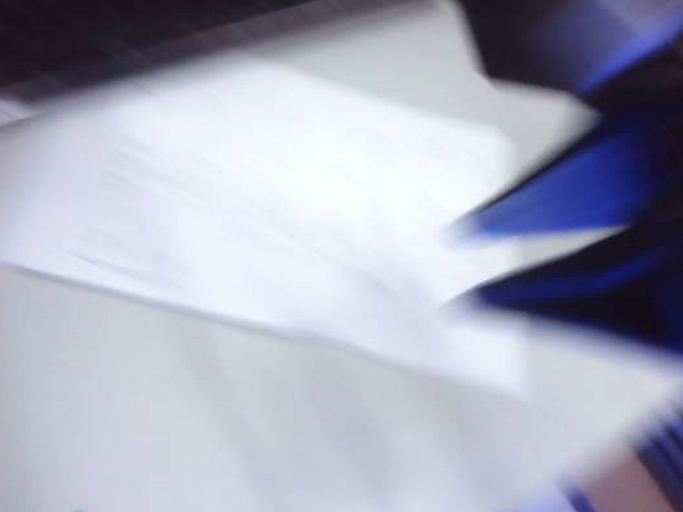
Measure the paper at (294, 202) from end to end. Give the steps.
Physical span: about 30.9 cm
Edge pixels: (28, 134), (516, 260)
Apparent span = sqrt((516 - 28)^2 + (260 - 134)^2) = 504 px
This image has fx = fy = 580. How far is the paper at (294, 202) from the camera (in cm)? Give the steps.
Distance from the camera = focal length * physical span / apparent span = 580 * 30.9 / 504 = 35.6 cm
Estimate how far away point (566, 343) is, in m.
0.372
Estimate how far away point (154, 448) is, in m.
0.271
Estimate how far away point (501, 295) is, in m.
0.214
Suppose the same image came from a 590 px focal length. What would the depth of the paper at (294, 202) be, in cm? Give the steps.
Distance from the camera = focal length * physical span / apparent span = 590 * 30.9 / 504 = 36.2 cm
